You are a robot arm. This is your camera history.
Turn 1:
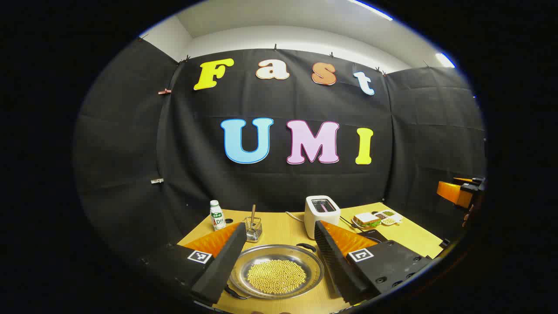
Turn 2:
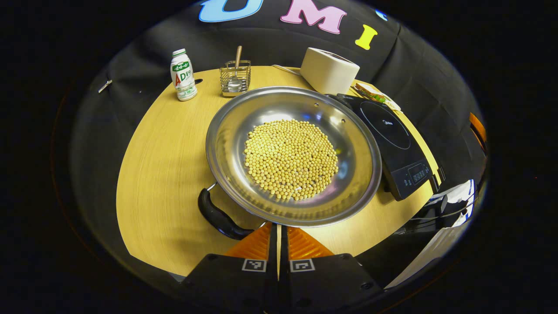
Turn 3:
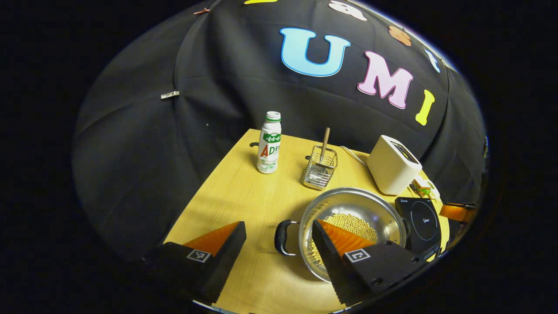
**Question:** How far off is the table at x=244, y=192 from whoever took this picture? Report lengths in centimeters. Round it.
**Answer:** 34 cm

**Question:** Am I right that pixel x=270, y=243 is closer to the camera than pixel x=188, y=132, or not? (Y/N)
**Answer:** Y

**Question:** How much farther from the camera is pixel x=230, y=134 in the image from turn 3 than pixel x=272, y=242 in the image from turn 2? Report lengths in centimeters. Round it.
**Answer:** 62 cm

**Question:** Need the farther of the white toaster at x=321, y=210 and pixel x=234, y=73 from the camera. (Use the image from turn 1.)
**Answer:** pixel x=234, y=73

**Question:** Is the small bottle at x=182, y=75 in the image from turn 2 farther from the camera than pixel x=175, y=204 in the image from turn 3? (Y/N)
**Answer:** N

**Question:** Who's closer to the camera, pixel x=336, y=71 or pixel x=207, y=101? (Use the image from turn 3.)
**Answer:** pixel x=336, y=71

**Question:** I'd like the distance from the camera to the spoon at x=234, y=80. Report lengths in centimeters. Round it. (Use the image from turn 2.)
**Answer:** 30 cm

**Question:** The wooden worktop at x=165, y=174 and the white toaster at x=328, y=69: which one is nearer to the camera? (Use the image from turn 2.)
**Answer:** the wooden worktop

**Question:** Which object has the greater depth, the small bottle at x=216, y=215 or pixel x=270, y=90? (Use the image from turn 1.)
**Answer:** pixel x=270, y=90

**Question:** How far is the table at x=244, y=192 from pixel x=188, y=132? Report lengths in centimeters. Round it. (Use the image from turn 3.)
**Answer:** 55 cm

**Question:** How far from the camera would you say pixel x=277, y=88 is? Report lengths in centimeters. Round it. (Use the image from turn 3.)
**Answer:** 58 cm

